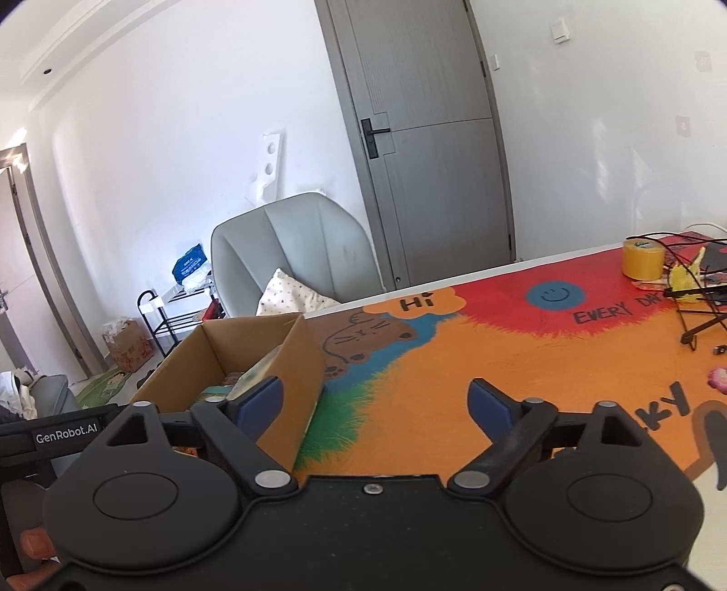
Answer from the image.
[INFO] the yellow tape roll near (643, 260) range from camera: 41.0 cm
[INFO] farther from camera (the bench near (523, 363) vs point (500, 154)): point (500, 154)
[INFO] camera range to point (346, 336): 49.8 cm
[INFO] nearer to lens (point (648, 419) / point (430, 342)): point (648, 419)
